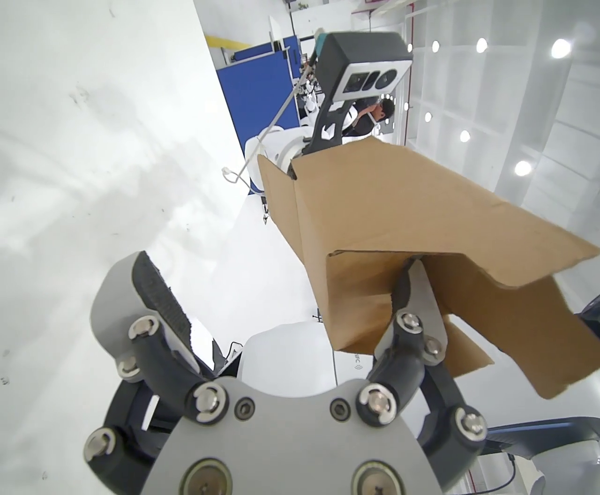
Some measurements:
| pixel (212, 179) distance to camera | 44.1 centimeters |
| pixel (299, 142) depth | 25.8 centimeters |
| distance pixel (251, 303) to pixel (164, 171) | 232.2 centimeters |
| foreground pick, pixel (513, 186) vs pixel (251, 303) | Pixel (251, 303) |
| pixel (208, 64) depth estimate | 46.9 centimeters |
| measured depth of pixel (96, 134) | 21.3 centimeters |
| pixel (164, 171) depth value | 30.9 centimeters |
